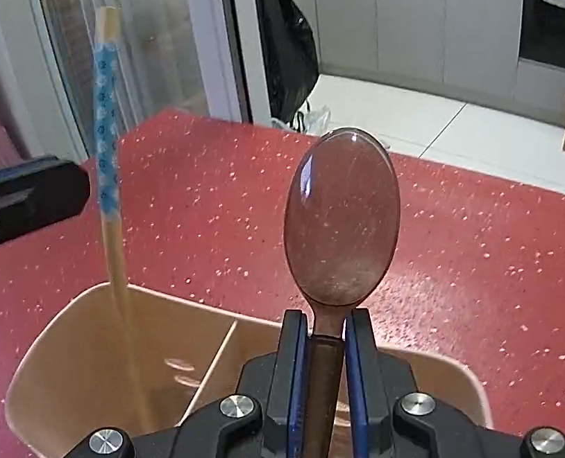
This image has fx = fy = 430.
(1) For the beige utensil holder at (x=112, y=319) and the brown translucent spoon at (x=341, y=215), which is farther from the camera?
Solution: beige utensil holder
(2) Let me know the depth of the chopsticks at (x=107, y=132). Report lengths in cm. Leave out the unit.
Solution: 14.4
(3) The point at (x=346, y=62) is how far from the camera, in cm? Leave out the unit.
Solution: 210.0
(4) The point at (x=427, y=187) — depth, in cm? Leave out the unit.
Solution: 41.2
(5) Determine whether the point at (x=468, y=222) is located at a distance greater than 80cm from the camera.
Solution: No
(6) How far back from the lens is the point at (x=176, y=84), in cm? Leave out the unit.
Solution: 79.9
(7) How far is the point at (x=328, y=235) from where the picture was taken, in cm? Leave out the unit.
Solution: 11.5
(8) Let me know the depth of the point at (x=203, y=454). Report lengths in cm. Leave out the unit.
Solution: 6.8
